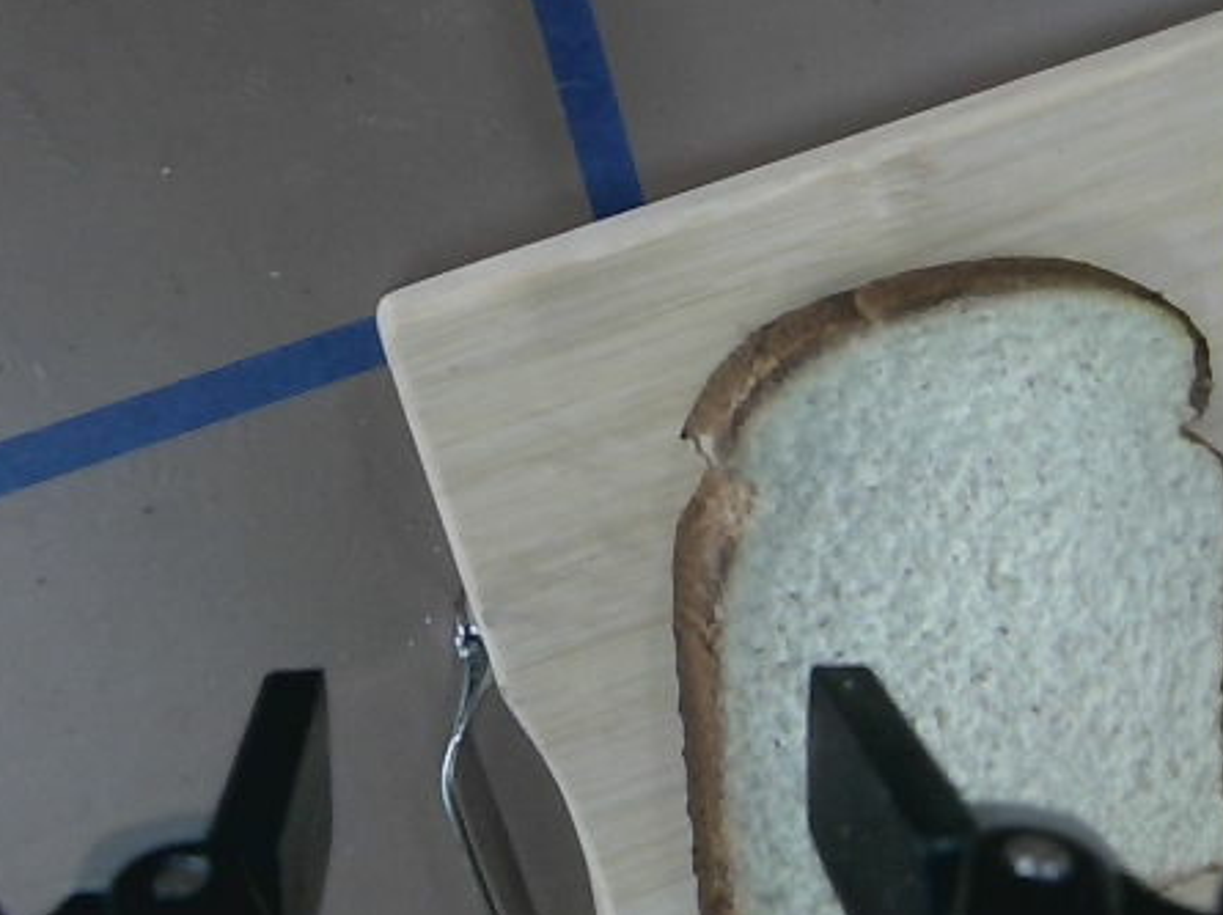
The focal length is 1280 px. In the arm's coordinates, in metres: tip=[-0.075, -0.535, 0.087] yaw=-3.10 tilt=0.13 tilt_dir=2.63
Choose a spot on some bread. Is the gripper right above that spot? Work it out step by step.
Bread: pixel (963, 493)
Spot straight below the gripper: (489, 516)
Gap right in the picture ≈ 0.084 m
Gap up in the picture ≈ 0.004 m
Picture right, in the arm's axes = (cos(yaw), sin(yaw)) = (cos(-3.10), sin(-3.10)) = (-0.999, -0.042)
Picture up, in the arm's axes = (-sin(yaw), cos(yaw)) = (0.042, -0.999)
Move = gap right × picture right + gap up × picture up = 0.084 × (-0.999, -0.042) + 0.004 × (0.042, -0.999) = (-0.084, -0.008) m
Target = tip + move = (-0.075, -0.535) + (-0.084, -0.008) = (-0.159, -0.543) m
Length of the move = √((-0.084)² + (-0.008)²) = 0.084 m
Lined up (within 0.02 m)? 0.084 ≥ 0.02, so no
